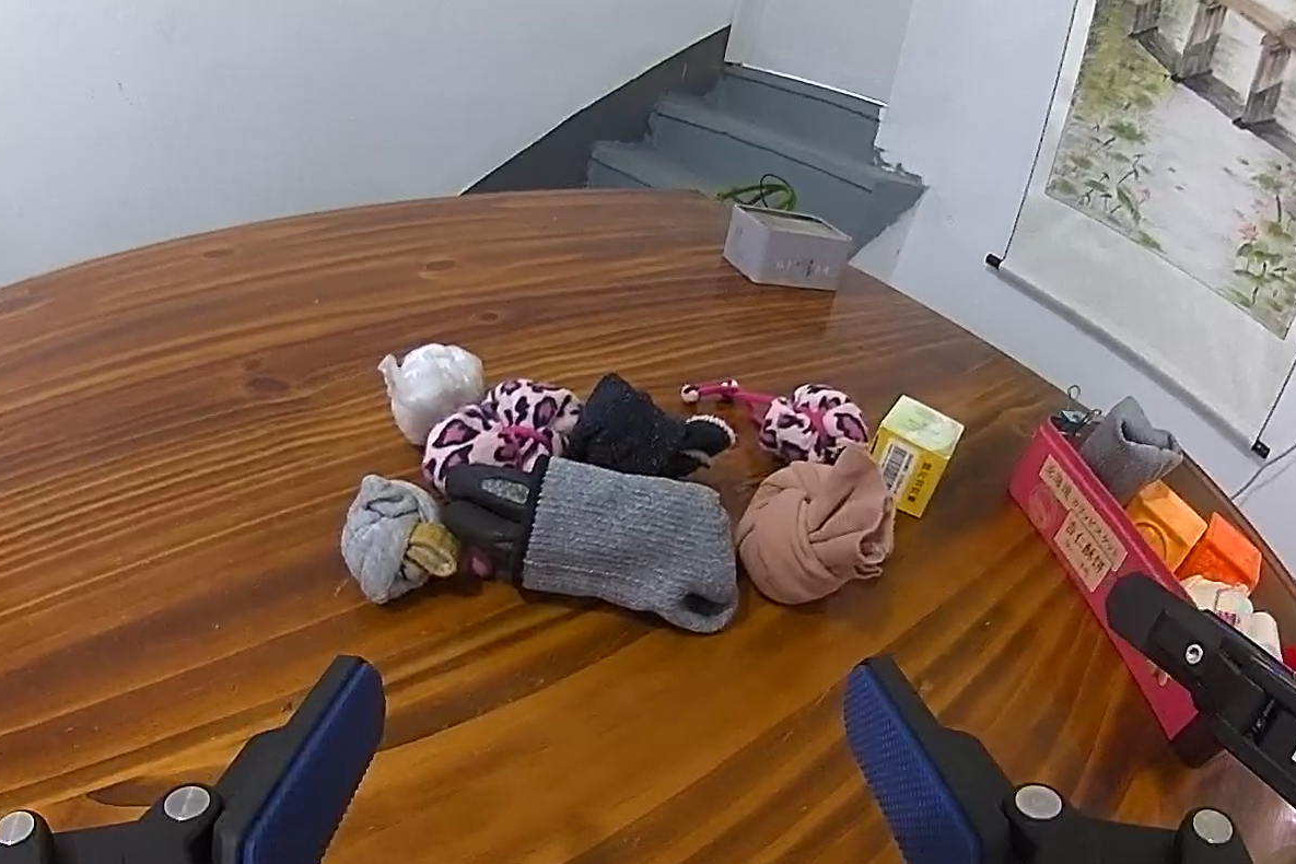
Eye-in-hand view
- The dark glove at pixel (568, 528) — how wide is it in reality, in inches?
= 2.0
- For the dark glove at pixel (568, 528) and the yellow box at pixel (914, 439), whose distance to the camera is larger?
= yellow box
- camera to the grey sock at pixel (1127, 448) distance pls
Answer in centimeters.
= 29.0
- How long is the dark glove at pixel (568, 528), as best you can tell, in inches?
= 4.7
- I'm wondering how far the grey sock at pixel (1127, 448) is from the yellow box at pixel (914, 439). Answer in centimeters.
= 12.8
